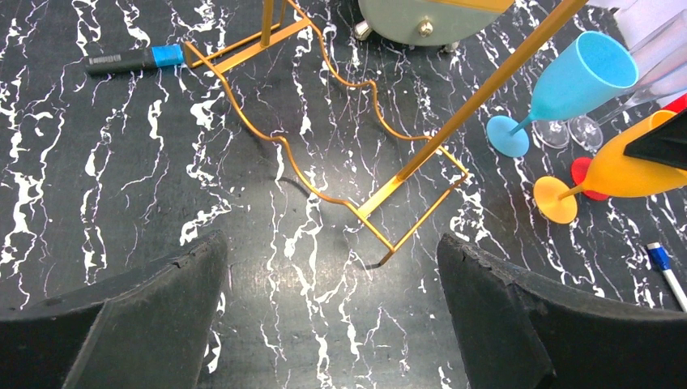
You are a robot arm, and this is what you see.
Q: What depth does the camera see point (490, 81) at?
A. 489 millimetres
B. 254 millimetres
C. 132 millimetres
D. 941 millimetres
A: B
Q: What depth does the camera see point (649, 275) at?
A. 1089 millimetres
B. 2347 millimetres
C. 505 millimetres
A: C
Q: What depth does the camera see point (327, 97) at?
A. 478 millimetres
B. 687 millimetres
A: A
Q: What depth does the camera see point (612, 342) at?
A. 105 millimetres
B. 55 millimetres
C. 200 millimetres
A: B
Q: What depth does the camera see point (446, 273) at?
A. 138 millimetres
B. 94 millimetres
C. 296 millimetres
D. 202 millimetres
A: A
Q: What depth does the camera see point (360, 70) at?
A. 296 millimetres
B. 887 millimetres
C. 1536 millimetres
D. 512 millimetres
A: D
